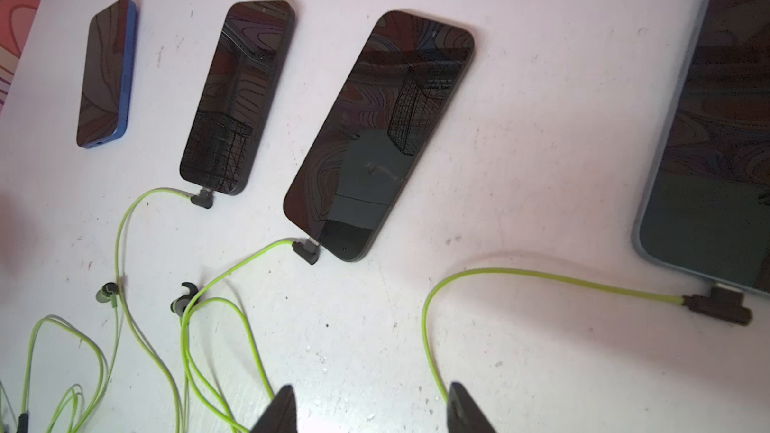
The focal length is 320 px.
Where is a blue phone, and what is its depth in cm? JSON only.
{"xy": [102, 108], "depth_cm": 33.0}
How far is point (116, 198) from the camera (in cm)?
30.8
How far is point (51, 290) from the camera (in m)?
0.321
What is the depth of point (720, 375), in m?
0.132
